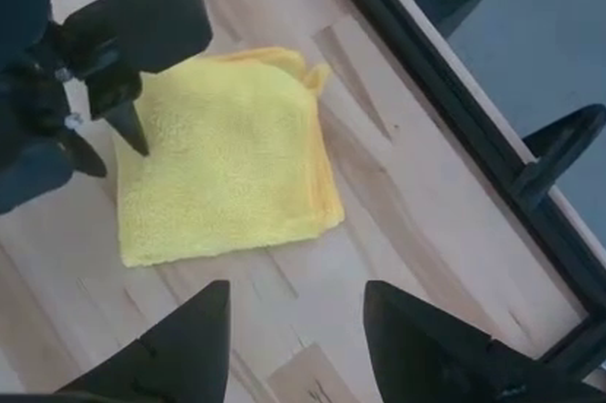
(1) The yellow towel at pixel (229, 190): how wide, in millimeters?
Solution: Approximately 143 millimeters.
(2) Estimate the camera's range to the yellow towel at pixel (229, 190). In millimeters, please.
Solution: Approximately 322 millimeters.
